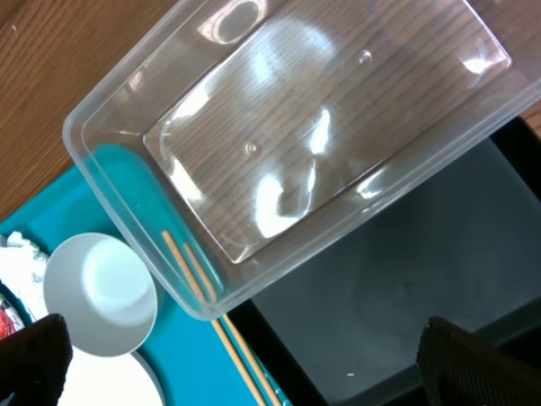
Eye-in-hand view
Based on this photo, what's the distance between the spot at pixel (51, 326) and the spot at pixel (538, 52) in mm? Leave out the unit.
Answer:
363
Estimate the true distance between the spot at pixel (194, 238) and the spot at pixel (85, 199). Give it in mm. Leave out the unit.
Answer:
127
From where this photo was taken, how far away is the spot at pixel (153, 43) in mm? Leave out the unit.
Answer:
247
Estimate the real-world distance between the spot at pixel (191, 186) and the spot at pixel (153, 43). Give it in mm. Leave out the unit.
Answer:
143
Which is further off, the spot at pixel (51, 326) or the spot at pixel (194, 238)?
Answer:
spot at pixel (194, 238)
